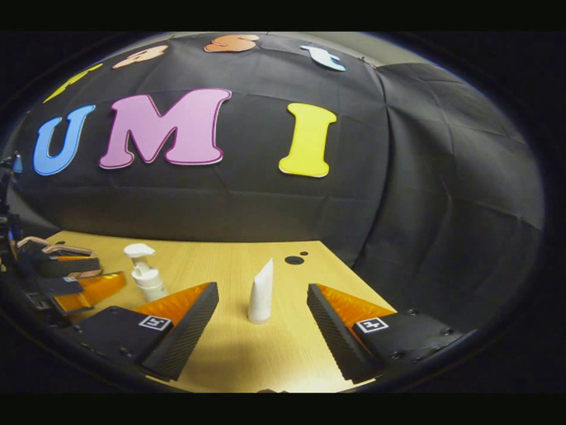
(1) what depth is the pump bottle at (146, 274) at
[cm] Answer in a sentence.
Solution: From the lens, the pump bottle at (146, 274) is about 20.2 centimeters away.
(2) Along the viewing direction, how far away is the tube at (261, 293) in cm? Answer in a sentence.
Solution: Relative to the camera, the tube at (261, 293) sits at a depth of 23.7 centimeters.
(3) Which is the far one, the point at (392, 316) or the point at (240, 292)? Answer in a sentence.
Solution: When the point at (392, 316) and the point at (240, 292) are compared by camera distance, the farther is the point at (240, 292).
